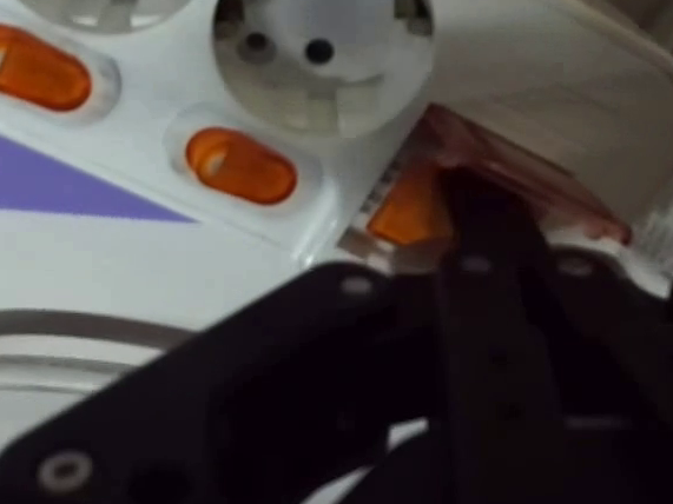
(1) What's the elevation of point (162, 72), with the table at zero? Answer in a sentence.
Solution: It's 3.9 cm up.
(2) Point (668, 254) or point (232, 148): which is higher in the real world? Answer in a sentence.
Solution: Point (232, 148) is higher.
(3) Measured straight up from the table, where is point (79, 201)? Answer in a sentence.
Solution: Its height is 0.0 cm.
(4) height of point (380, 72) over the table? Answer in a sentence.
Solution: It's 3.0 cm up.
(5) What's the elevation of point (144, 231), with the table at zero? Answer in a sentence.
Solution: Its height is 0.0 cm.
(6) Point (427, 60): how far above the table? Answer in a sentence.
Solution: Its height is 3.8 cm.
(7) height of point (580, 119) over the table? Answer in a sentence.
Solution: Its height is 4.2 cm.
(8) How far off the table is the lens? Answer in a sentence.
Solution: The camera is at 18.5 cm.
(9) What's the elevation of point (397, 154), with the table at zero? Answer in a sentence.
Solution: Its height is 3.9 cm.
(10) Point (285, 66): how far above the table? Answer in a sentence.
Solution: Its height is 2.7 cm.
